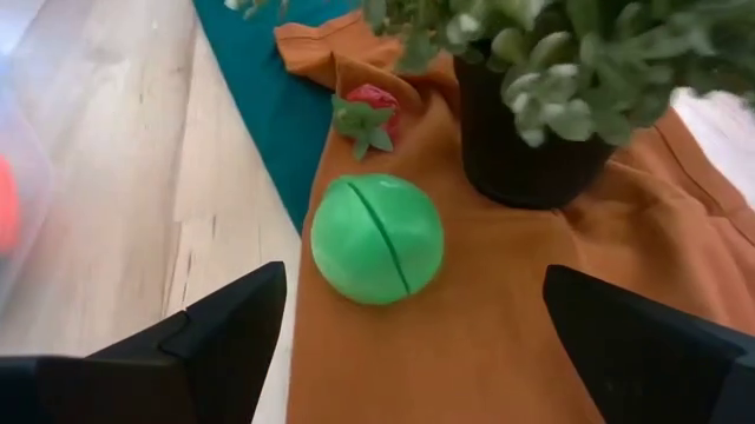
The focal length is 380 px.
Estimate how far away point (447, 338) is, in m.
0.149
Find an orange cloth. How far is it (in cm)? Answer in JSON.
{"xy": [450, 357], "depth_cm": 14.4}
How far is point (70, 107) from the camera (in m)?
0.251
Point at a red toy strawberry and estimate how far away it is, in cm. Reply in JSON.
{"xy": [366, 112], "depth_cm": 19.6}
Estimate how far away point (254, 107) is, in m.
0.243
